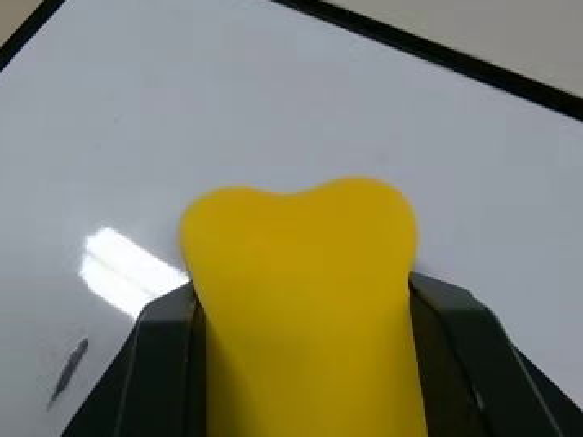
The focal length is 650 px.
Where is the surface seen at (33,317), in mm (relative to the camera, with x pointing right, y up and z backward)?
(-47, -18, -113)

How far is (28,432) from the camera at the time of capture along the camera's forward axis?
0.103 m

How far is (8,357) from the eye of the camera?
11.0cm

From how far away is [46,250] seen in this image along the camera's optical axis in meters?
0.119

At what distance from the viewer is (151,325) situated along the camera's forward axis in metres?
0.084

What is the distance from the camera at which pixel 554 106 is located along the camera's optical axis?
4.96 inches

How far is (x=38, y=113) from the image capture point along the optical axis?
0.440ft

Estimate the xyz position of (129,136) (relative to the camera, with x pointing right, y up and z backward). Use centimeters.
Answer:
(-3.3, 1.7, -13.0)

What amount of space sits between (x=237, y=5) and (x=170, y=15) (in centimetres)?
1.5

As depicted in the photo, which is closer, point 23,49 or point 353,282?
point 353,282

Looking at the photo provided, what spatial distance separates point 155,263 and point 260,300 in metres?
0.033

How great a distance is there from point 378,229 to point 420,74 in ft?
0.151

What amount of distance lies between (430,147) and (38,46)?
0.089 metres

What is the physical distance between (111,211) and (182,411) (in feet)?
0.208

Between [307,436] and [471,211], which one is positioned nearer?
[307,436]

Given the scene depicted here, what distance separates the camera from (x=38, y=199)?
0.125 metres

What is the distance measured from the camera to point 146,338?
0.265 feet

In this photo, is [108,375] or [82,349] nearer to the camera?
[108,375]

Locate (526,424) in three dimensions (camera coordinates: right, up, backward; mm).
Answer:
(24, -21, -68)

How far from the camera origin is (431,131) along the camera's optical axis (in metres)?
0.124
